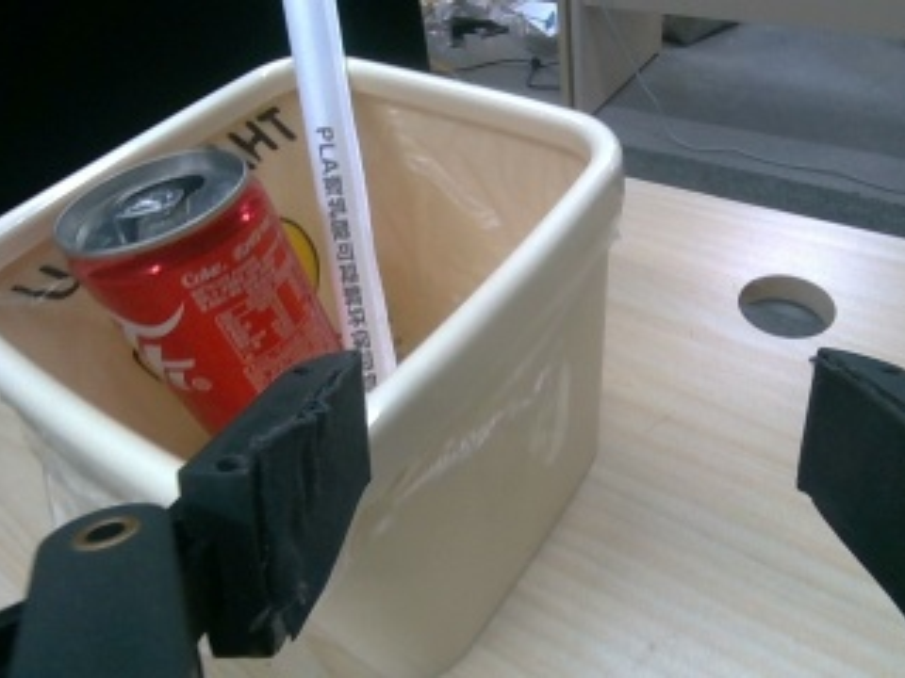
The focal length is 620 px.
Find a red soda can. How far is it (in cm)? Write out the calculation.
Location: (196, 298)
Edges: (125, 331), (278, 224)
Size in the image = √((278 − 125)² + (331 − 224)²) = 187 px
Physical size ≈ 5.1 cm
Depth = focal length × physical size ÷ size in the image = 620 × 5.1 ÷ 187 = 16.9 cm
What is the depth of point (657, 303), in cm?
34.0
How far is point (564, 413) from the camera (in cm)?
21.3
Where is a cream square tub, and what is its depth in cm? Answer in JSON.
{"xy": [496, 371], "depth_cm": 15.1}
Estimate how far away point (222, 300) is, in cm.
17.1
